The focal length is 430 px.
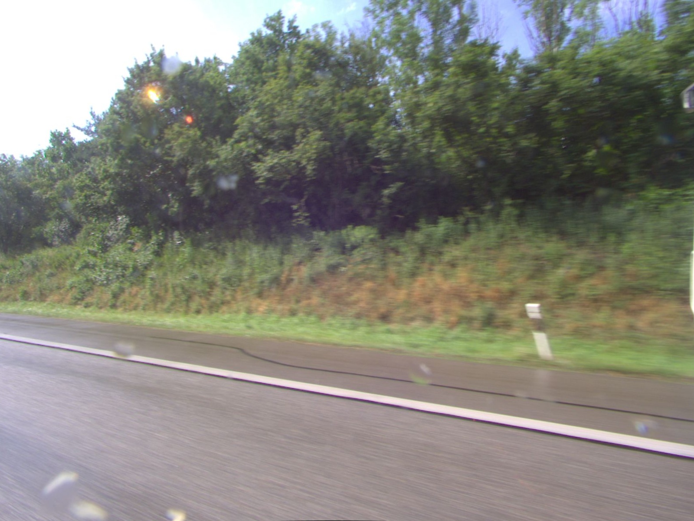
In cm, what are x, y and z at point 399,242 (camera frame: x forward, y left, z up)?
(1571, -190, 65)

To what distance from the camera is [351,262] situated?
46.6 feet

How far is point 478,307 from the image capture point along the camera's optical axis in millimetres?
10774

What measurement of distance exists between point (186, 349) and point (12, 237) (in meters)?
33.3

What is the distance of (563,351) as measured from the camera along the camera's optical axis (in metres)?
8.62

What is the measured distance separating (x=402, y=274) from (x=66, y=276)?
776 inches

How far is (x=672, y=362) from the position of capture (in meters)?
7.46

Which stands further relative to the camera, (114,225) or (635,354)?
(114,225)

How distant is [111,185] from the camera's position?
23866 millimetres

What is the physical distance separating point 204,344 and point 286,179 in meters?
9.17

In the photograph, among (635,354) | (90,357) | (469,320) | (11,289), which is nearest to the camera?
(90,357)

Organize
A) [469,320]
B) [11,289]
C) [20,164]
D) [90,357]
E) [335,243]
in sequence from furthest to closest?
1. [20,164]
2. [11,289]
3. [335,243]
4. [469,320]
5. [90,357]

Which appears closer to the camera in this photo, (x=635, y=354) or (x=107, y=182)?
(x=635, y=354)

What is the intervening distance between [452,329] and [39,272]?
76.2 feet

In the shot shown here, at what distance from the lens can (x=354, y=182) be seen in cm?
1999

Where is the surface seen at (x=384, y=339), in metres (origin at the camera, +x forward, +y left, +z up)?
(9.75, -0.85, -1.73)

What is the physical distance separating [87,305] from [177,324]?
977 centimetres

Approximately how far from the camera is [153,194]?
25912mm

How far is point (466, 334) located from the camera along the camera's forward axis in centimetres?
1003

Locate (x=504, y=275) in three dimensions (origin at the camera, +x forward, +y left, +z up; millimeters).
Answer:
(11574, -4213, -379)

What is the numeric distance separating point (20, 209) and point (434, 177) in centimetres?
3318

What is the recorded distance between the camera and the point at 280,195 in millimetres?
19674

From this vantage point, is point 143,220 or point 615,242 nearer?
point 615,242
